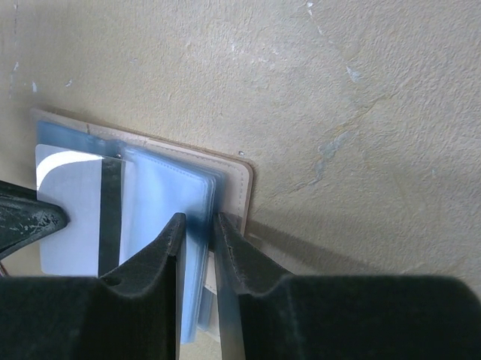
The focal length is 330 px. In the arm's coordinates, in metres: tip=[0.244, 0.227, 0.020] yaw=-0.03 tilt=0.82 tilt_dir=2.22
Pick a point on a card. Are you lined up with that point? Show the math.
Card: pixel (70, 211)
Where the gripper would land, going straight down: (200, 218)
Gap right in the image ≈ -0.079 m
Gap up in the image ≈ -0.009 m (as if seen from straight overhead; perspective puts the point's pixel above the landing spot)
Image right, in the arm's axes = (cos(yaw), sin(yaw)) = (cos(-0.03), sin(-0.03)) = (1.000, -0.030)
Image up, in the arm's axes = (-sin(yaw), cos(yaw)) = (0.030, 1.000)
Move = gap right × image right + gap up × image up = -0.079 × (1.000, -0.030) + (-0.009) × (0.030, 1.000) = (-0.079, -0.007) m
Goal = tip + move = (0.244, 0.227) + (-0.079, -0.007) = (0.165, 0.220) m
Distance to move = √((-0.079)² + (-0.007)²) = 0.079 m
Lined up (within 0.02 m)? 0.079 ≥ 0.02, so no
